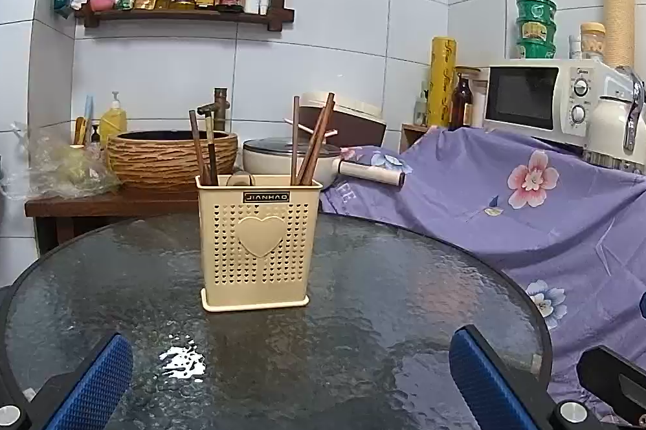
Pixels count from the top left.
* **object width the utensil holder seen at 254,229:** 131 millimetres.
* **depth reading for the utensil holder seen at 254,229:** 448 millimetres.
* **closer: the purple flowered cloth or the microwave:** The purple flowered cloth.
